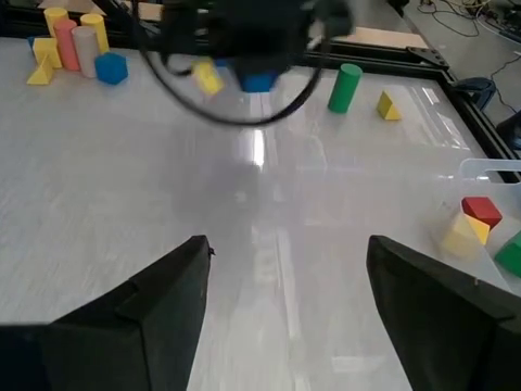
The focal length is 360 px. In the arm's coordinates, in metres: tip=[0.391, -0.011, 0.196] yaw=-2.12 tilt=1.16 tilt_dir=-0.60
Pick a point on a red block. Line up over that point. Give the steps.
Red block: pixel (480, 207)
Where the gripper would land: below the image
Offset right in the image ~ 0.247 m
Offset up in the image ~ 0.187 m
Image right, in the arm's axes = (cos(yaw), sin(yaw)) = (cos(-2.12), sin(-2.12)) = (-0.522, -0.853)
Image up, in the arm's axes = (-sin(yaw), cos(yaw)) = (0.853, -0.522)
Move = offset right * image right + offset up * image up = 0.247 * (-0.522, -0.853) + 0.187 * (0.853, -0.522) = (0.031, -0.308) m
Target = tip + move = (0.391, -0.011) + (0.031, -0.308) = (0.422, -0.319) m
Distance to move = sqrt(0.031**2 + (-0.308)**2) = 0.310 m
Lined up already (within 0.02 m)? 0.310 >= 0.02, so no
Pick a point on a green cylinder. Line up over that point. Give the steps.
Green cylinder: pixel (350, 75)
Where the gripper would land: below the image
Offset right in the image ~ 0.136 m
Offset up in the image ~ 0.389 m
Image right, in the arm's axes = (cos(yaw), sin(yaw)) = (cos(-2.12), sin(-2.12)) = (-0.522, -0.853)
Image up, in the arm's axes = (-sin(yaw), cos(yaw)) = (0.853, -0.522)
Move = offset right * image right + offset up * image up = 0.136 * (-0.522, -0.853) + 0.389 * (0.853, -0.522) = (0.261, -0.319) m
Target = tip + move = (0.391, -0.011) + (0.261, -0.319) = (0.652, -0.330) m
Distance to move = sqrt(0.261**2 + (-0.319)**2) = 0.412 m
Lined up already (within 0.02 m)? 0.412 >= 0.02, so no
